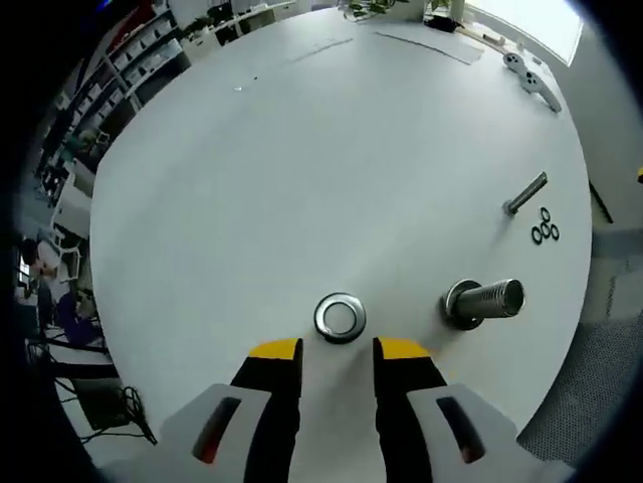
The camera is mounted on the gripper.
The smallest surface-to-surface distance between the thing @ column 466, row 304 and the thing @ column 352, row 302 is 2.1 inches.
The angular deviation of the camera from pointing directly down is 21 degrees.
